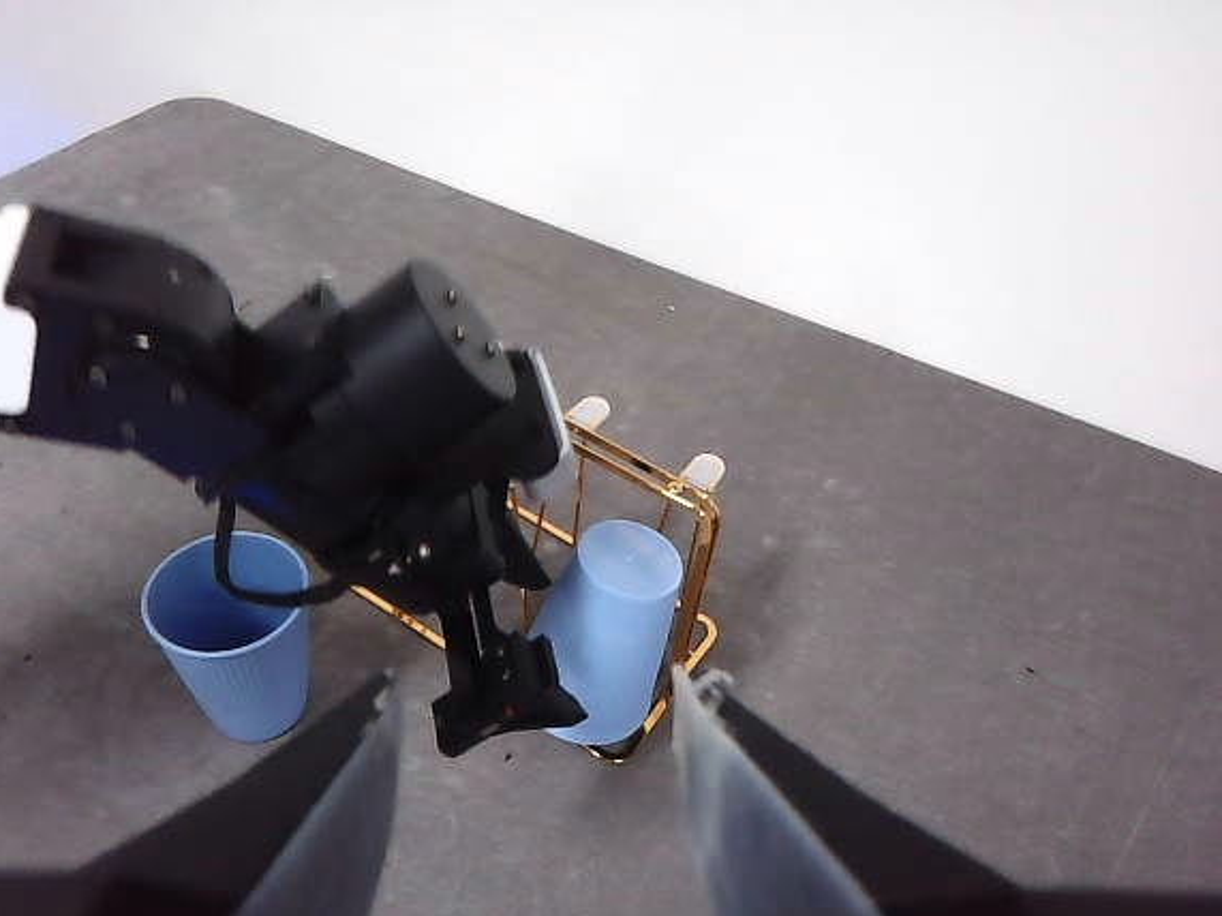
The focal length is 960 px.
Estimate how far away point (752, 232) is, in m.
0.86
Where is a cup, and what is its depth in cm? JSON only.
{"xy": [606, 619], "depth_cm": 47.5}
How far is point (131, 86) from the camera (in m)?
1.13
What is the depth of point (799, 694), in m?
0.61
